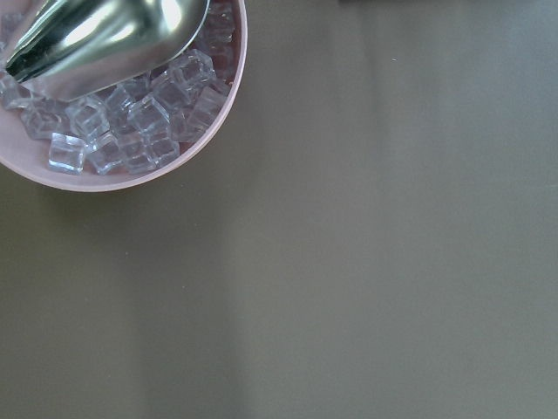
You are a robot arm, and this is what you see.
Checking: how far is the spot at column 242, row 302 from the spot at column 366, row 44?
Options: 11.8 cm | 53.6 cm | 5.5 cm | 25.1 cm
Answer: 25.1 cm
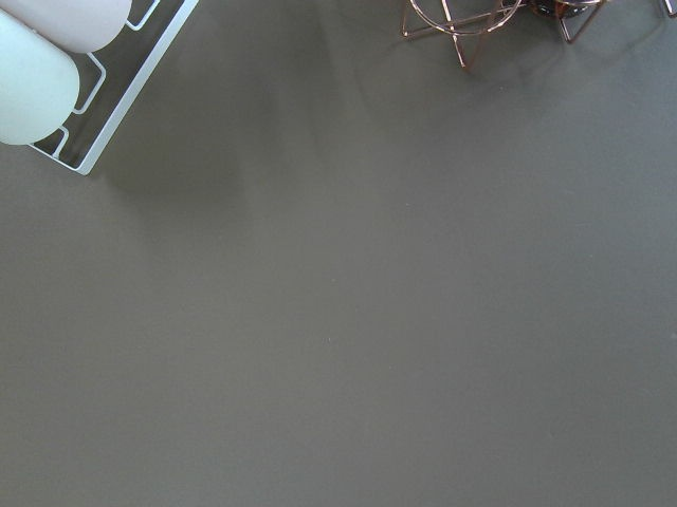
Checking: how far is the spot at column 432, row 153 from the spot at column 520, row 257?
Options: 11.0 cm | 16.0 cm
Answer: 11.0 cm
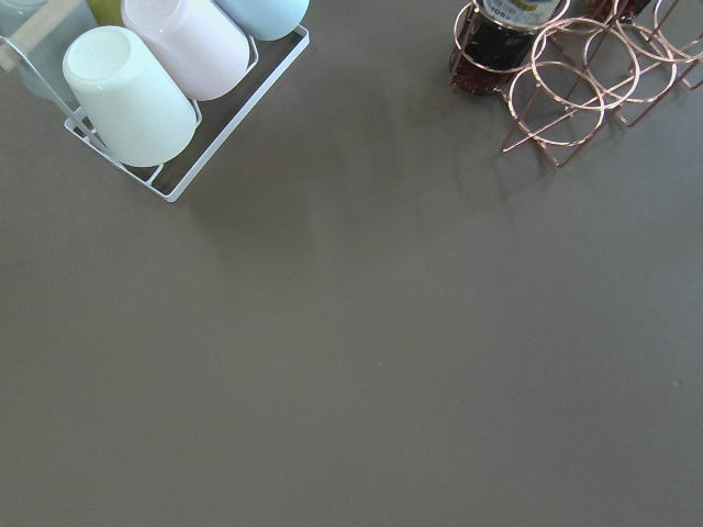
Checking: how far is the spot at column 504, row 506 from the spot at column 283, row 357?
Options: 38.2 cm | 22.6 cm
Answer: 22.6 cm
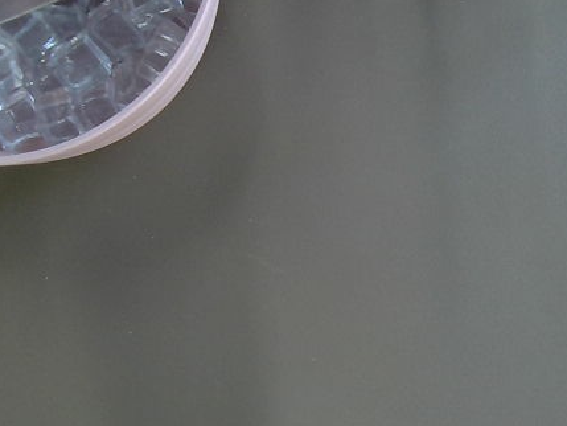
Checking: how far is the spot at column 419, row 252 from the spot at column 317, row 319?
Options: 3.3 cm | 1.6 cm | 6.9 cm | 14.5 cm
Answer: 6.9 cm
